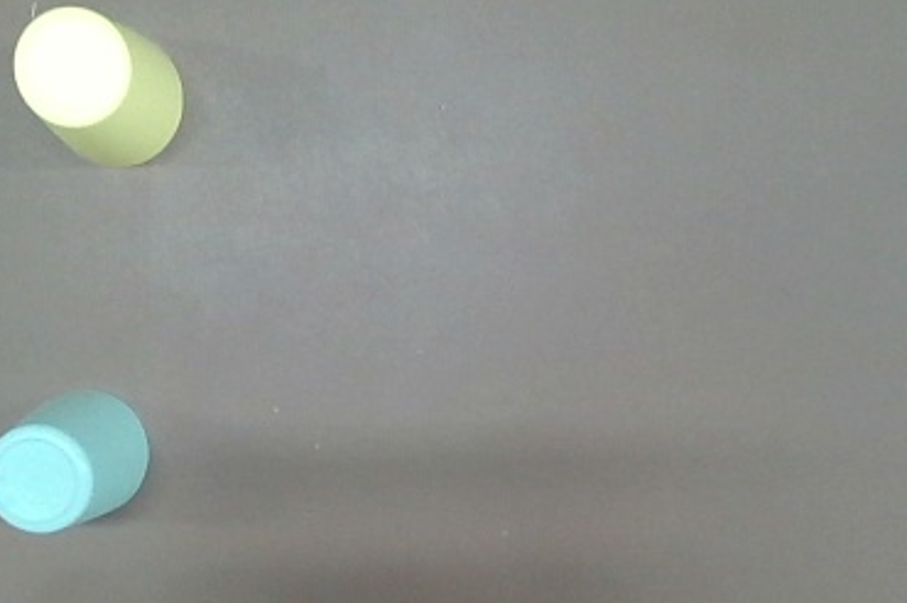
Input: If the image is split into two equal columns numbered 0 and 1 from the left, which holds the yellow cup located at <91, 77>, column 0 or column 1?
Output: Column 0
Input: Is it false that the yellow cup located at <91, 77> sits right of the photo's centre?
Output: Yes
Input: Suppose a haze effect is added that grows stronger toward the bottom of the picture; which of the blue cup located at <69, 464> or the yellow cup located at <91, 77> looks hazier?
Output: The blue cup
